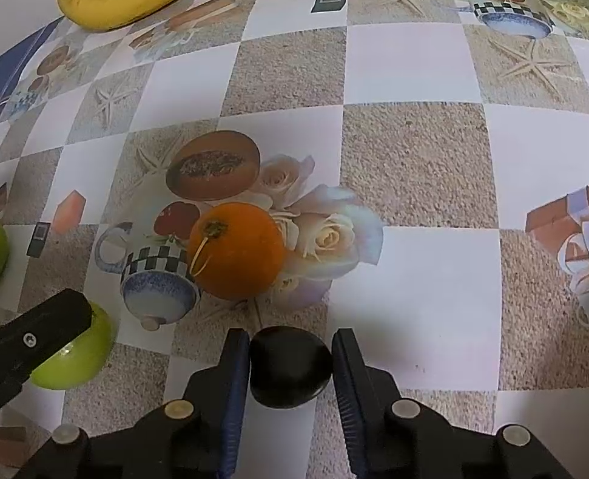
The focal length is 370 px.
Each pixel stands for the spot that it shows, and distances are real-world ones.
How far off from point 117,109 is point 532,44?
10.35 inches

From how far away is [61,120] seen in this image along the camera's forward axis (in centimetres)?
24.7

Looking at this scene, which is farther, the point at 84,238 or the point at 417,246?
the point at 84,238

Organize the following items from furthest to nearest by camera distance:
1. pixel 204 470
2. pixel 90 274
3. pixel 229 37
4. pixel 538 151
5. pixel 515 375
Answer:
pixel 229 37 > pixel 90 274 > pixel 538 151 > pixel 515 375 > pixel 204 470

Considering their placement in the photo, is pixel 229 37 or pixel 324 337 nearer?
pixel 324 337

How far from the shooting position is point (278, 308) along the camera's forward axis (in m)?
0.15

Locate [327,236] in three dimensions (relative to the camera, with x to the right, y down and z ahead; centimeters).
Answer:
(1.4, -0.1, 15.1)

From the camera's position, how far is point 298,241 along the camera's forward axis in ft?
0.50

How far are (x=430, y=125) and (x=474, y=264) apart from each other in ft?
0.21

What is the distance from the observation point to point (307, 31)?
0.651 ft

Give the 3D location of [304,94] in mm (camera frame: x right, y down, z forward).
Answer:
(5, -74, 180)

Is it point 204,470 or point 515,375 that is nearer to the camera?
point 204,470

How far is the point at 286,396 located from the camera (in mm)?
113

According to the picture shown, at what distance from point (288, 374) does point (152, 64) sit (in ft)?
0.76

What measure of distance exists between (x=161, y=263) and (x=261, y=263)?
6.5 centimetres

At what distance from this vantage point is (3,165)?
260mm

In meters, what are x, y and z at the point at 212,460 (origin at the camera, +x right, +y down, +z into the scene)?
(-0.017, 0.045, 0.066)

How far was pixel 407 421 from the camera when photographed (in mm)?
73

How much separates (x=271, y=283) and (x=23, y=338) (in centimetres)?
9.4

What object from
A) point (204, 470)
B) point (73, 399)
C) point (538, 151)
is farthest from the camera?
point (73, 399)

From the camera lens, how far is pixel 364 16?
0.628 ft

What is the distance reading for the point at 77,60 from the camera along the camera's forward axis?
0.932ft

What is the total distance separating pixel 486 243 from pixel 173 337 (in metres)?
0.14
